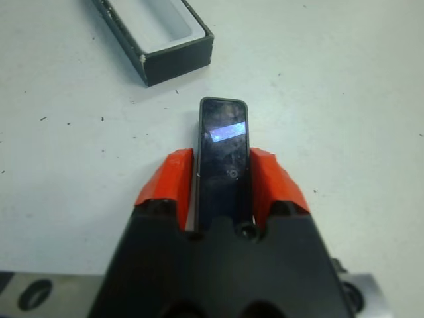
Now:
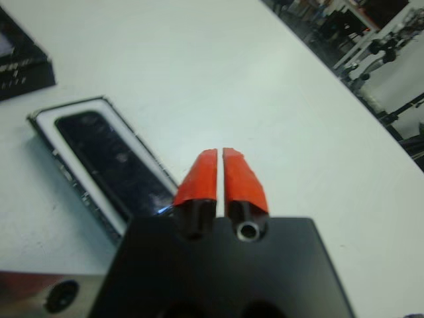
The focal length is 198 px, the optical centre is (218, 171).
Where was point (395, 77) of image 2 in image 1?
out of view
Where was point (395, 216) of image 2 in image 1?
out of view
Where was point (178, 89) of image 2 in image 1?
out of view
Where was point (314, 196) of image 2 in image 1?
[397, 74]
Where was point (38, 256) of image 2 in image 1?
[77, 68]
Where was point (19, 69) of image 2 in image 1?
out of view
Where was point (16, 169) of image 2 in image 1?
[69, 10]
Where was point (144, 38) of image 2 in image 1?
out of view
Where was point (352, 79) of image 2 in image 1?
out of view
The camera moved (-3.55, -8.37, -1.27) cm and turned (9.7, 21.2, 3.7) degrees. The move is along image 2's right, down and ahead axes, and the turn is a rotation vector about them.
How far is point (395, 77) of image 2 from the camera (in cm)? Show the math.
Same point in image 1: out of view, so can't triangulate
Estimated depth ~ 251.9 cm
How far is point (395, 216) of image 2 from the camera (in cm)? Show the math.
Same point in image 1: out of view, so can't triangulate
Estimated depth ~ 28.3 cm
